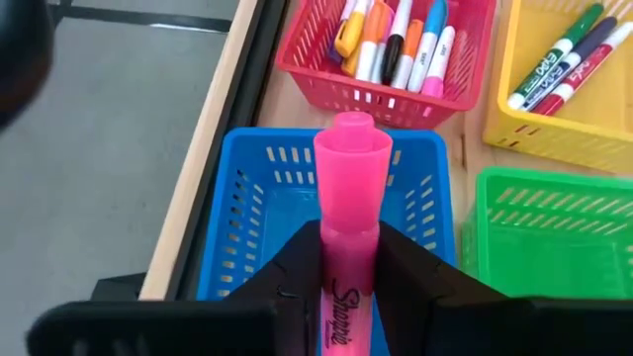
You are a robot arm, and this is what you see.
(1) Give me the range from the camera to the spot at pixel (157, 81). Roughly is fine.
Solution: ~1.3m
(2) How far are the spot at pixel (163, 93) and the spot at pixel (608, 101) from each other? Roughly is fine.
Solution: ~1.3m
(3) So how far away from us is the spot at pixel (166, 69) in this picture? Roughly is fine.
Solution: ~1.3m
(4) Which is the closer of the two, the spot at pixel (69, 102) or the spot at pixel (595, 141)?
Solution: the spot at pixel (595, 141)
(5) What distance is the spot at pixel (608, 101) from the camera at? Roughly is fine.
Solution: ~0.2m
(6) Would the spot at pixel (163, 93) be more than 0.6m from the camera in this shot?
Solution: yes
(7) How far back from the lens is the spot at pixel (53, 233)? Roughly is fine.
Solution: ~1.1m
